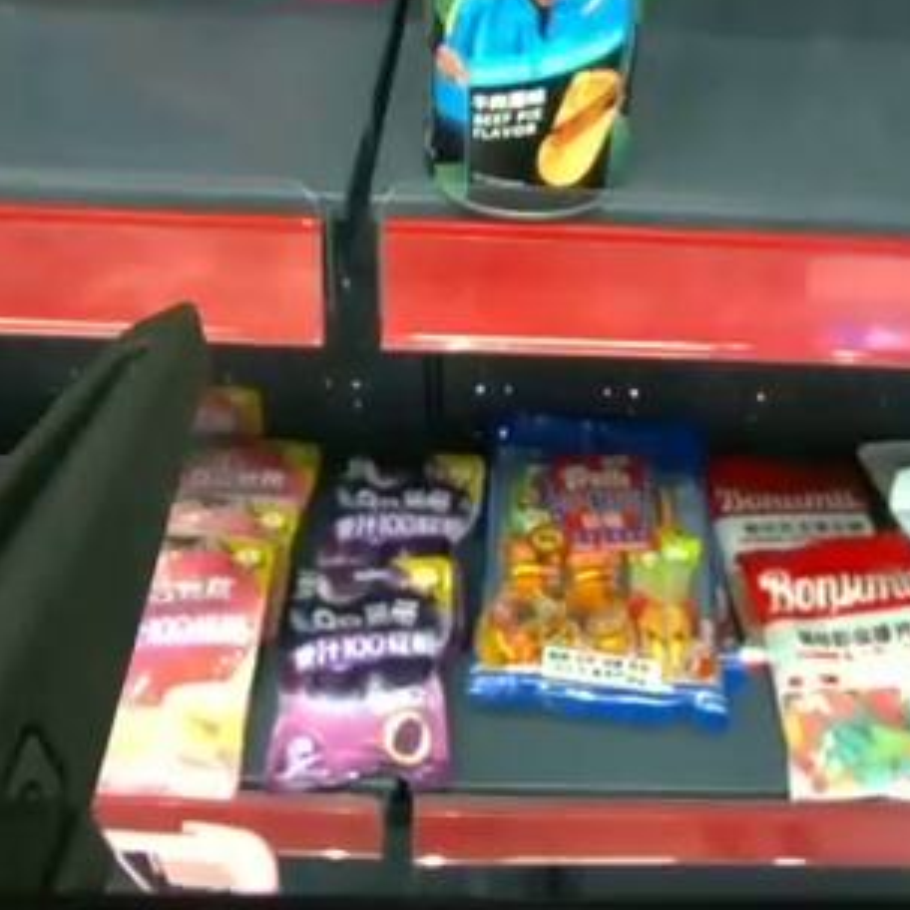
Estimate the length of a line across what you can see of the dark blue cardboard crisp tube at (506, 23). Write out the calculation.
Physical size ≈ 5.8 cm
Edges: (428, 22), (635, 26)
Size in pixels = √((635 - 428)² + (26 - 22)²) = 207 px
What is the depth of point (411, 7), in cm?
43.3
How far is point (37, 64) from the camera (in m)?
0.371
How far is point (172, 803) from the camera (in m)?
0.590
